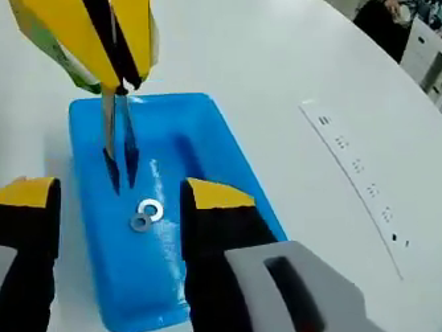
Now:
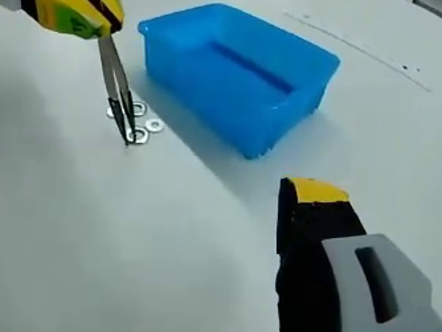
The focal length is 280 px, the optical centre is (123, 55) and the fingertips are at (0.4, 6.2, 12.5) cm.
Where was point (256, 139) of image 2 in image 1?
[130, 320]
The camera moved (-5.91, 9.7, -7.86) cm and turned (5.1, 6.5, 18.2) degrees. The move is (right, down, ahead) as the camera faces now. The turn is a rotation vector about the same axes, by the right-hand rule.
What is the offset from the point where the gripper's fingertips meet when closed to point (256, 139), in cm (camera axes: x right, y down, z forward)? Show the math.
Same point in image 1: (130, 320)
Lens distortion: too large to triangulate
Depth by eye ≈ 17.0 cm
Right of the camera ≈ 9.1 cm
Down from the camera ≈ 5.7 cm
From the fingertips = (right, down, depth) - fingertips = (9.1, 5.7, 17.0) - (0.4, 6.2, 12.5) = (8.7, -0.5, 4.5) cm
Would closing now pinch that exact spot? no
